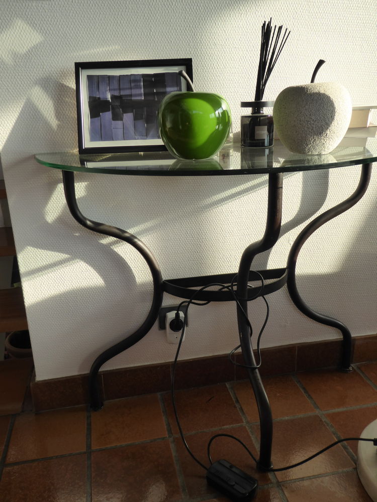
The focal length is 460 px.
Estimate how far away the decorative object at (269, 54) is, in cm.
110.7
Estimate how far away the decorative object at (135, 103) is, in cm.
111.1
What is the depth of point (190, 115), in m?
0.86
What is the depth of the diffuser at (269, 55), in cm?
110.7
